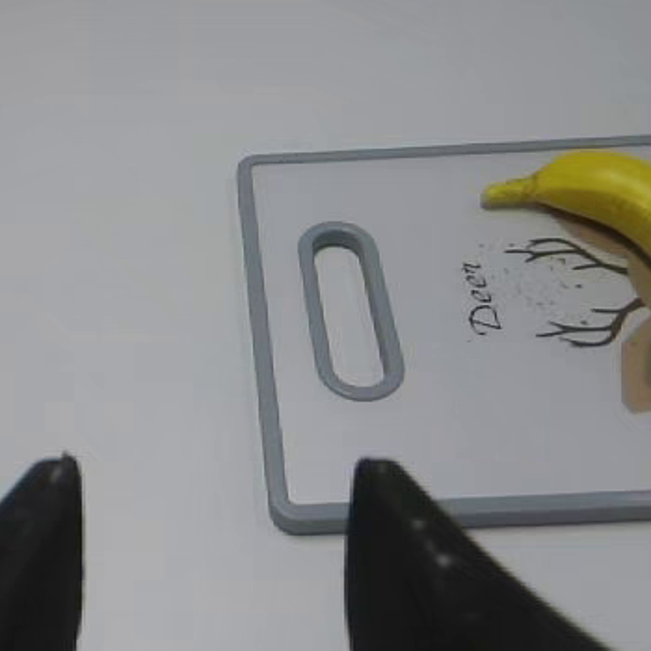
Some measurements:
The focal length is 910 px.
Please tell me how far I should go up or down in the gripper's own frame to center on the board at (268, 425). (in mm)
126 millimetres down
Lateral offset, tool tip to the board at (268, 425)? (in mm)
28 millimetres to the right
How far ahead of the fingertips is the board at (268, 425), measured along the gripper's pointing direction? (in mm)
255 millimetres
